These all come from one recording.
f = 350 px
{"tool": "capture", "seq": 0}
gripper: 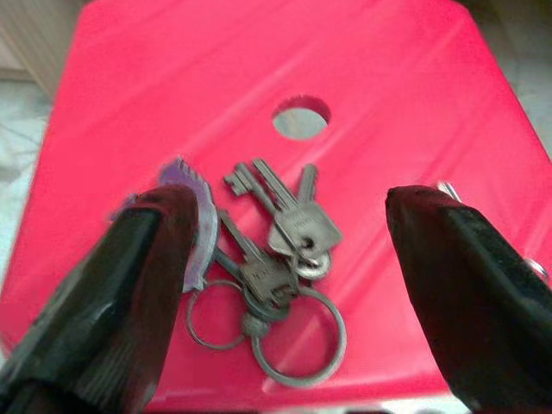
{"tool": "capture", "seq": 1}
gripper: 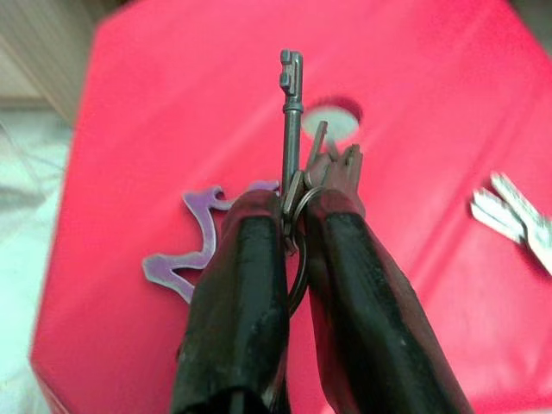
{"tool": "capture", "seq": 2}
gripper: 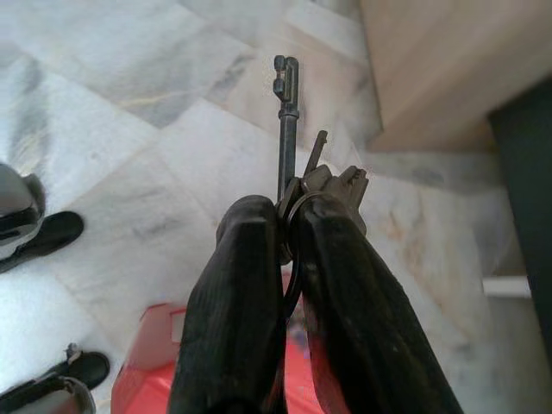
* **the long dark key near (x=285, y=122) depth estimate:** 12.2 centimeters
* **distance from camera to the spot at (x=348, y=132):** 89.7 centimeters
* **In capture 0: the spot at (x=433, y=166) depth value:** 17.1 centimeters
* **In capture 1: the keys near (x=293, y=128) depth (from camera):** 11.5 centimeters
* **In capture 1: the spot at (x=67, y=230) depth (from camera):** 14.2 centimeters
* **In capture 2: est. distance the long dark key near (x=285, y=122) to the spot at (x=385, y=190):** 81.1 centimeters
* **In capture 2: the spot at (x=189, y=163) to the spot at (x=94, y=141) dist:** 20.7 centimeters
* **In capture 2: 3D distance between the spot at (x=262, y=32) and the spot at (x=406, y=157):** 50.1 centimeters
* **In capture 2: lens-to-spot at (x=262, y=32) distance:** 90.9 centimeters
